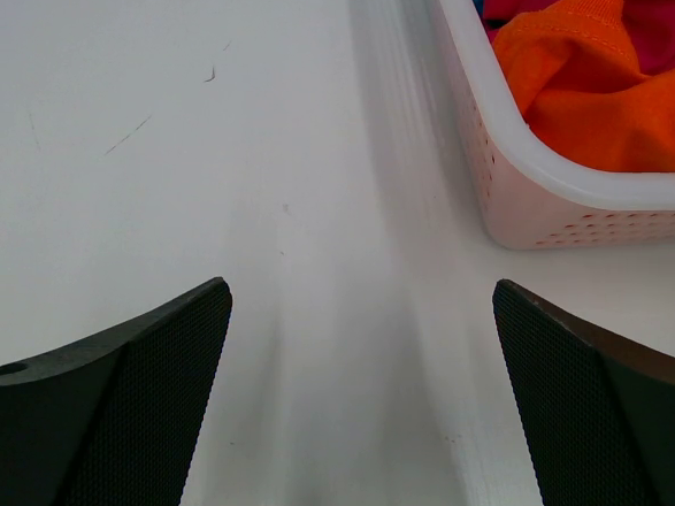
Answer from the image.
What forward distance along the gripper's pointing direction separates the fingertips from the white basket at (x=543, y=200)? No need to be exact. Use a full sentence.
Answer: Along the gripper's pointing direction, the white basket lies ahead of the fingertips by 4 centimeters.
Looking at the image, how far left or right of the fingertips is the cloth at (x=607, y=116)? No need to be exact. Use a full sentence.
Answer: The lateral move that lines the hand up with the cloth at (x=607, y=116) is 8 centimeters to the right.
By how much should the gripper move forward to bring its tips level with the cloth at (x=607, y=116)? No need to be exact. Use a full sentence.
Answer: The remaining forward travel before the fingers are even with the cloth at (x=607, y=116) is 5 centimeters.
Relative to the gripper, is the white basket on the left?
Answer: no
